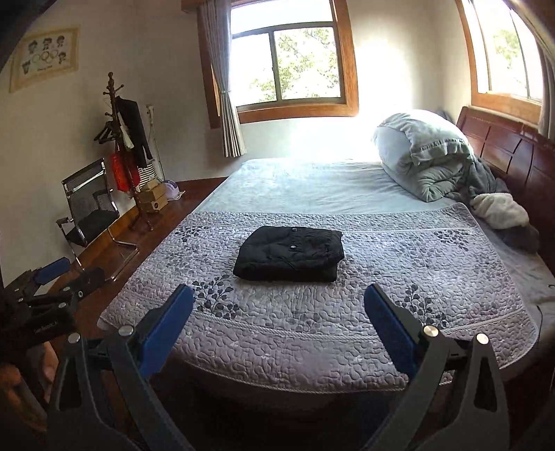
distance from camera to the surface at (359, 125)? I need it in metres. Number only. 1.996
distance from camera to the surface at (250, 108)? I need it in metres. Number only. 2.190
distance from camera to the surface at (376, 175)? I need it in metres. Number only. 1.352
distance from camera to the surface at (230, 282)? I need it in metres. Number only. 0.664
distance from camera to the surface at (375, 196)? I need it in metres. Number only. 1.114
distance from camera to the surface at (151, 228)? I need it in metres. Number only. 2.031
